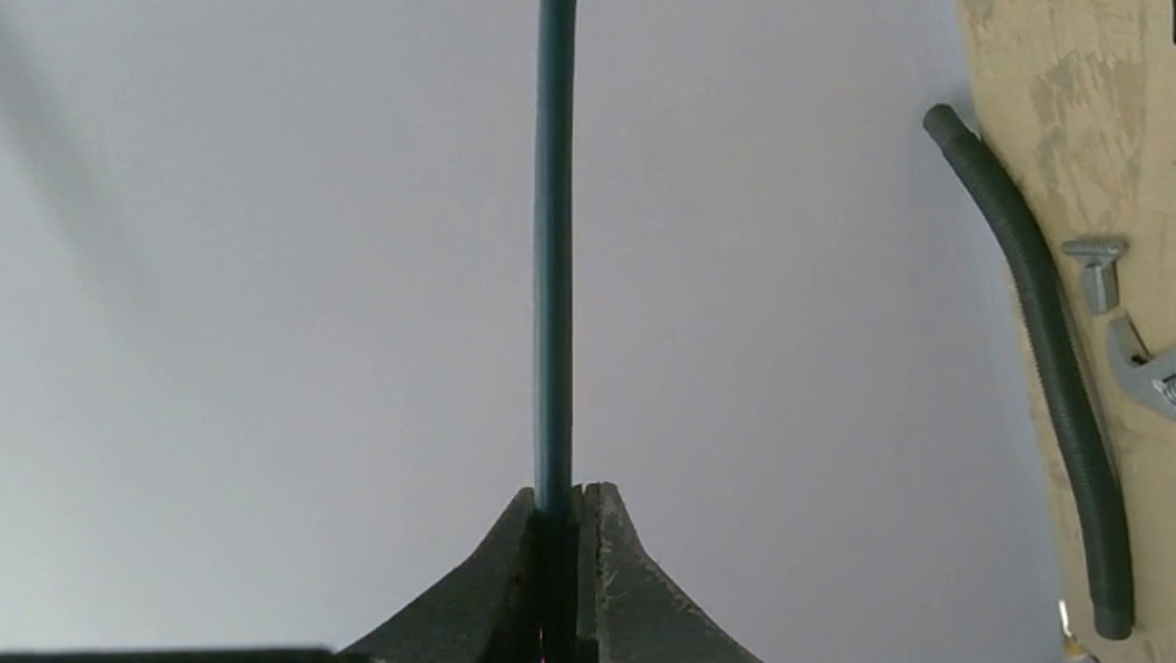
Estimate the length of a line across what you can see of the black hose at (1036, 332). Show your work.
Real size ≈ 34.9 cm
Opposite edges: (965, 124), (1133, 616)
Apparent size = sqrt((1133 - 965)^2 + (616 - 124)^2) = 520 px
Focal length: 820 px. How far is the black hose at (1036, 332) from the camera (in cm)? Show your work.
Depth = focal length * real size / apparent size = 820 * 34.9 / 520 = 55.0 cm
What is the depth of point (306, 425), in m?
0.63
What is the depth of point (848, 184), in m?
0.60
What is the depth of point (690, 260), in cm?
61.5
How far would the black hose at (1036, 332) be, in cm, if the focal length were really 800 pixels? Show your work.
Depth = focal length * real size / apparent size = 800 * 34.9 / 520 = 53.7 cm
